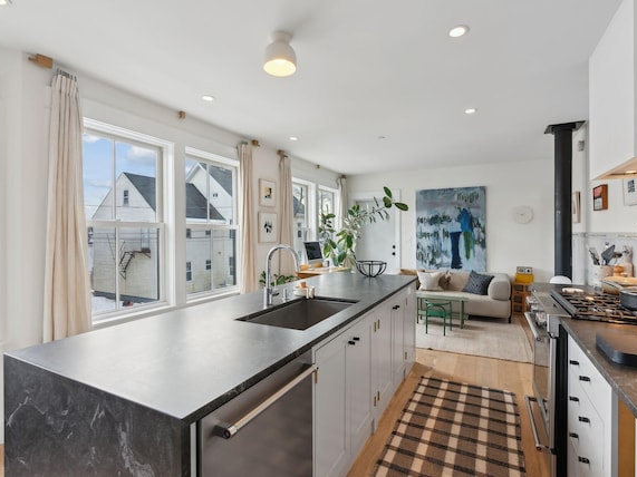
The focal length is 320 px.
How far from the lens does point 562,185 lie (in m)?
3.31

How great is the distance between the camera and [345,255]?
560cm

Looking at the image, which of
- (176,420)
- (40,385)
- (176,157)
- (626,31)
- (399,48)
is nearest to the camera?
(176,420)

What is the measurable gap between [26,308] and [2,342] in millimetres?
243

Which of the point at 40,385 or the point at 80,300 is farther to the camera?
the point at 80,300

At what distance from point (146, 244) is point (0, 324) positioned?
3.99 ft

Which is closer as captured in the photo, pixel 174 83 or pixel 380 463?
pixel 380 463

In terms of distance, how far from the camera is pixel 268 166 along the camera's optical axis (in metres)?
4.54

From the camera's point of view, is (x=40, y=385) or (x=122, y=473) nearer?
(x=122, y=473)

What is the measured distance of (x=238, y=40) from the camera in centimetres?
205

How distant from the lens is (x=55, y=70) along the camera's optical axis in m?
2.36

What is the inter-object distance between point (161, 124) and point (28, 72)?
100cm

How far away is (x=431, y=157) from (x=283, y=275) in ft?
10.2

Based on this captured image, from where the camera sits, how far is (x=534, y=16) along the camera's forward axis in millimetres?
1742

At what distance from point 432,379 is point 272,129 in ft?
10.4

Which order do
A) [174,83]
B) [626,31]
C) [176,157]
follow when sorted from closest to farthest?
1. [626,31]
2. [174,83]
3. [176,157]

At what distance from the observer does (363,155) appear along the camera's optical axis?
5141 mm

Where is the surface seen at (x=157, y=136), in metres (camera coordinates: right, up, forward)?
(-1.53, 0.97, 3.09)

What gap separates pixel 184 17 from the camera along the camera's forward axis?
1830 mm

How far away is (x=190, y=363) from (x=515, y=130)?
14.1ft

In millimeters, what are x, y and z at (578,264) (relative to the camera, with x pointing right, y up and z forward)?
(2978, -299, 3531)

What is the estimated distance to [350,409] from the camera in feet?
5.51

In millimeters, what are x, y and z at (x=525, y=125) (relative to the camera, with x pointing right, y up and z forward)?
(2398, 1306, 3580)
